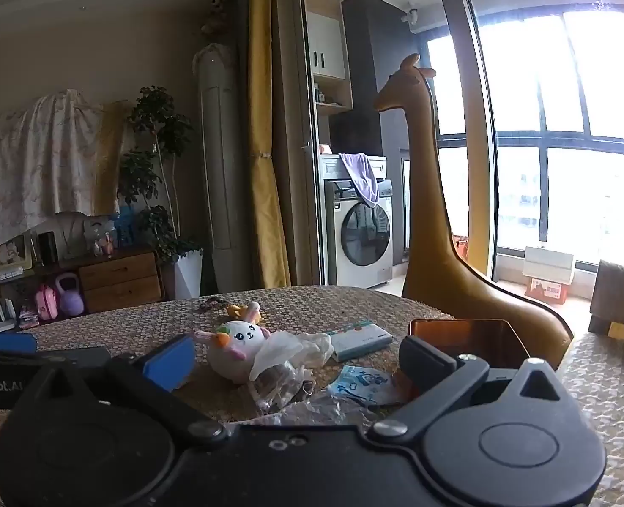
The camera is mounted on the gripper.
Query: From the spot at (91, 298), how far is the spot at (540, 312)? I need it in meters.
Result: 2.14
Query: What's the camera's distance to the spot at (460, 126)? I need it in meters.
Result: 2.53
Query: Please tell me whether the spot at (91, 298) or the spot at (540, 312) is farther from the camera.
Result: spot at (91, 298)
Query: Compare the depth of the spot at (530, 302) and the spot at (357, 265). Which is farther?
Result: spot at (357, 265)
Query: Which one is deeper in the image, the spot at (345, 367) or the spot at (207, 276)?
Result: spot at (207, 276)
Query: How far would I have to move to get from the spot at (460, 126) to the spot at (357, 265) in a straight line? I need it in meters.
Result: 1.67
